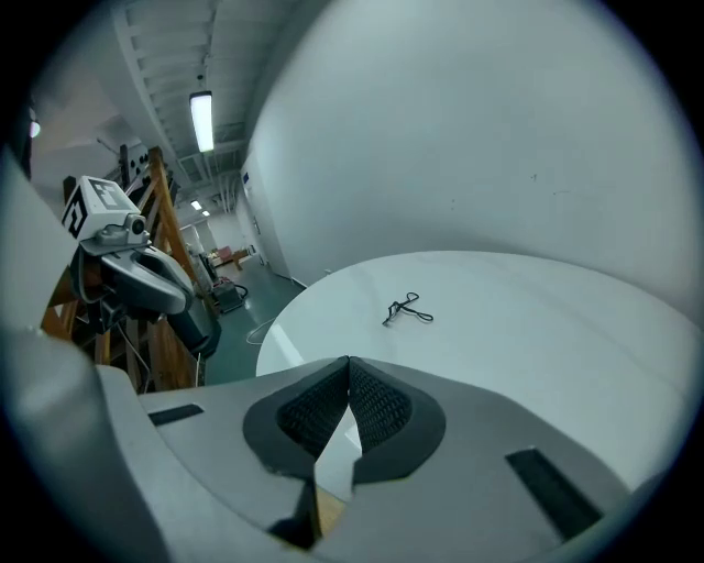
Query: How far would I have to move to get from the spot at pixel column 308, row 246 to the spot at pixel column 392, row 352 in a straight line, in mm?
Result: 1439 mm
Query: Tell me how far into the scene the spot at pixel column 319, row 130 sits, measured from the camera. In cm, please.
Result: 76.1 cm
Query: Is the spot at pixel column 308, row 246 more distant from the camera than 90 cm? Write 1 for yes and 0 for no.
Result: 1
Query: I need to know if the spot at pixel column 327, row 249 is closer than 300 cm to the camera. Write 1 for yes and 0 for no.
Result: 1
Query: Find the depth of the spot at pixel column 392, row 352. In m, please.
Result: 0.220 m
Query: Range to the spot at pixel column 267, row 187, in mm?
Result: 1714 mm
